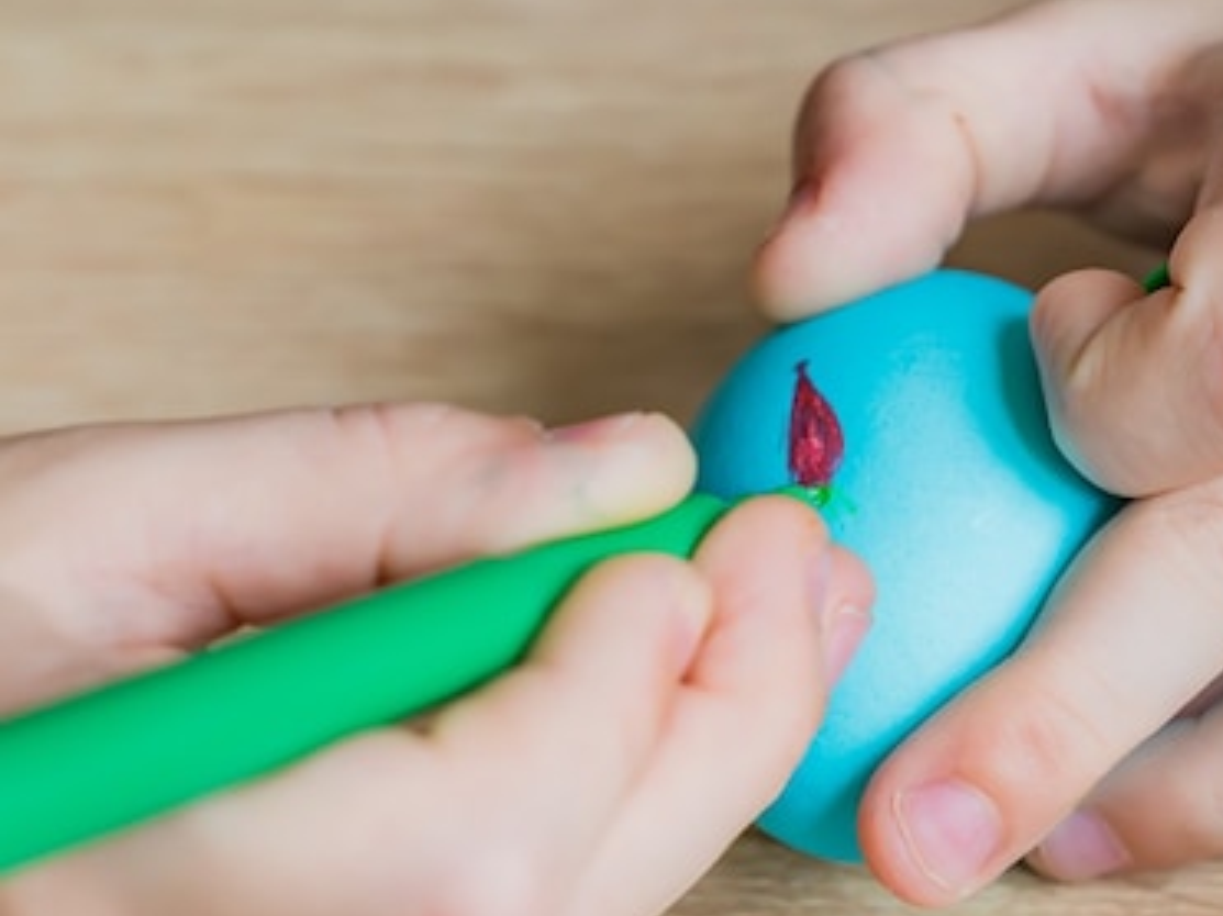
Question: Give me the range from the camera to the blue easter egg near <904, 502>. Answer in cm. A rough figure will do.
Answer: approx. 28 centimetres

